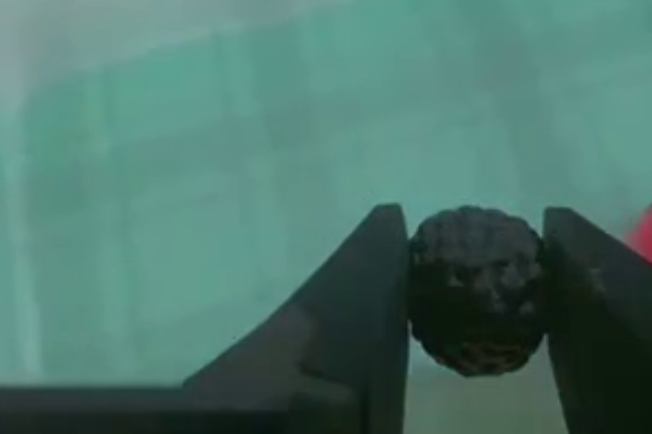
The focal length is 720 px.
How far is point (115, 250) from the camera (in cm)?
22.8
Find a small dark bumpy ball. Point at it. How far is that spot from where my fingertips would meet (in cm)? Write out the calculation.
Where the fingertips would meet: pixel (460, 254), depth ≈ 10.9 cm
Small dark bumpy ball: pixel (474, 247), depth ≈ 9.6 cm
Ahead = object depth - fingertip depth = 9.6 - 10.9 = -1.3 cm
Right of the fingertips ≈ 0.1 cm
Down from the fingertips ≈ -0.3 cm
Distance = √(ahead² + right² + down²) = √((-1.3)² + 0.1² + (-0.3)²) = 1.3 cm
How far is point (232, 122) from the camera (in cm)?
24.7
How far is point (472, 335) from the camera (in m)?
0.094
